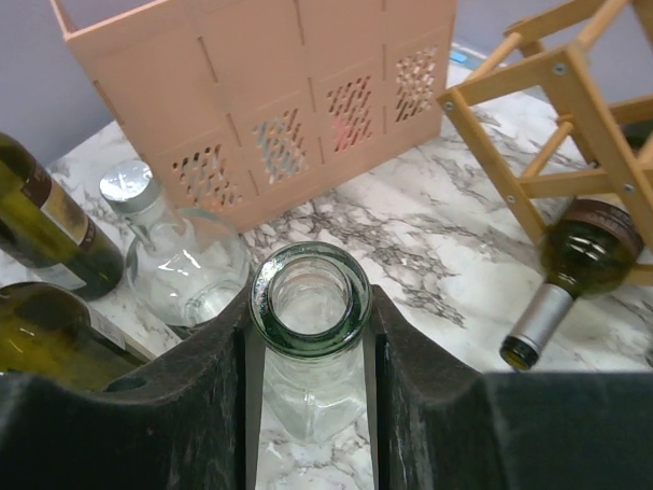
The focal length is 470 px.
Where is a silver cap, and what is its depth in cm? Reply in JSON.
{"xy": [131, 187], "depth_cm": 27.6}
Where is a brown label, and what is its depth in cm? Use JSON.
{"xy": [596, 212], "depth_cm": 37.6}
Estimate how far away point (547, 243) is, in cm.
39.8
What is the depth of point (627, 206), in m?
0.34
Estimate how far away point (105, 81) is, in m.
0.33
